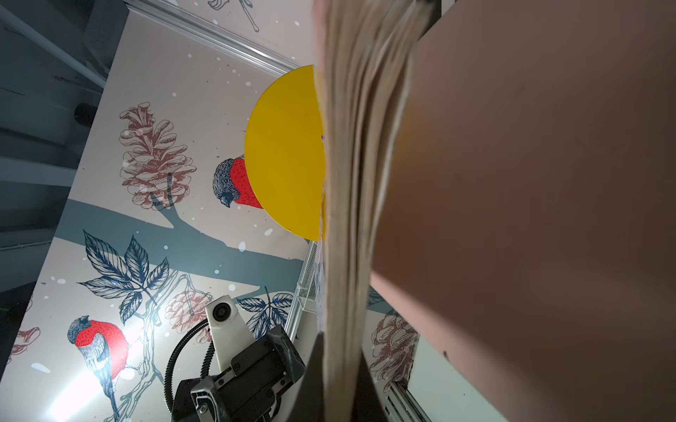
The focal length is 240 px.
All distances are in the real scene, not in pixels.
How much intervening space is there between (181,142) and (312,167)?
48.7 cm

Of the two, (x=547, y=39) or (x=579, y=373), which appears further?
(x=547, y=39)

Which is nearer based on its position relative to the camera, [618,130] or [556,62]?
[618,130]

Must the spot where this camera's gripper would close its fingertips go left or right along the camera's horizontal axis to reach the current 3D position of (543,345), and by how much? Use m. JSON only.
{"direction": "right", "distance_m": 0.061}

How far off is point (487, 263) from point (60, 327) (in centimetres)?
84.7

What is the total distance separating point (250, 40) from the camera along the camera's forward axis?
1.944 feet

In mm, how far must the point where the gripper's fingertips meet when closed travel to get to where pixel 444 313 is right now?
49

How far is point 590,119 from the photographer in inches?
2.89

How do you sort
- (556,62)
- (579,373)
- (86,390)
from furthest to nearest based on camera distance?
(86,390) → (556,62) → (579,373)

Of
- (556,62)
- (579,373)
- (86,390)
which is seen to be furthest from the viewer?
(86,390)

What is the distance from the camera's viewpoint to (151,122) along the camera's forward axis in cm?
57.8

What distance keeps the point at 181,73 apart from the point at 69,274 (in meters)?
0.509

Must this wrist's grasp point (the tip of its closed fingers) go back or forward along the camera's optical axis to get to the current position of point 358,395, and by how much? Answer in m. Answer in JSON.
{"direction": "back", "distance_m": 0.031}

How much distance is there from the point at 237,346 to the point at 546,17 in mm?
389

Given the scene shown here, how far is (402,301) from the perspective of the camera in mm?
130

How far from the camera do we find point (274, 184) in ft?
0.907

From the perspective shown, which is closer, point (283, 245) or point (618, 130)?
point (618, 130)

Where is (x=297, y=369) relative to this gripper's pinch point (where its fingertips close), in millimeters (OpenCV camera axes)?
(-46, 133, 193)

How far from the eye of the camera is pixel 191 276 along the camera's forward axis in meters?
0.605

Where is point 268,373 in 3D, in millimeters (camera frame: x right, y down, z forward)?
(-86, 195, 298)

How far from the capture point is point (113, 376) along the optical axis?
1.843 feet

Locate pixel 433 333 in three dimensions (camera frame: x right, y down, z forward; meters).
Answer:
(0.043, 0.053, 0.106)

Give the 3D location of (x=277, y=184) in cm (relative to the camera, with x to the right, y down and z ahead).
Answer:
(-6.9, -2.5, 27.7)

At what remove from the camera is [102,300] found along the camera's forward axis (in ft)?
1.825

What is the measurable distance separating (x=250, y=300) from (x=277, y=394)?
382mm

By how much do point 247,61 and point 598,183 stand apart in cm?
73.1

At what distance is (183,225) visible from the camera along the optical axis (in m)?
0.600
